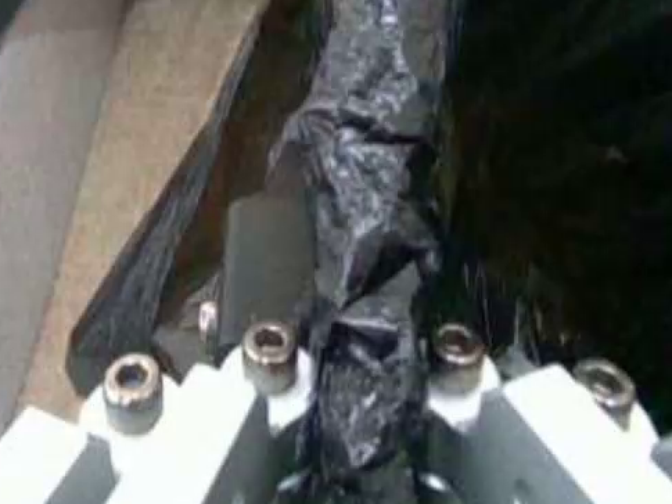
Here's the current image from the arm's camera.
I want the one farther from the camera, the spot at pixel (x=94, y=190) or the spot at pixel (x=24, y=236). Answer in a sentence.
The spot at pixel (x=94, y=190) lies farther out.
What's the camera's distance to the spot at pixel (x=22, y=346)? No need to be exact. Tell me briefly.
503 millimeters.
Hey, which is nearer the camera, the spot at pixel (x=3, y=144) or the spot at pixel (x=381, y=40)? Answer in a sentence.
That's the spot at pixel (x=381, y=40).
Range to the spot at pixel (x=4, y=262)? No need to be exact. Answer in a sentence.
It's about 474 millimeters away.
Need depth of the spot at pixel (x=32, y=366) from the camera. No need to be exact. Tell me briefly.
About 518 millimeters from the camera.
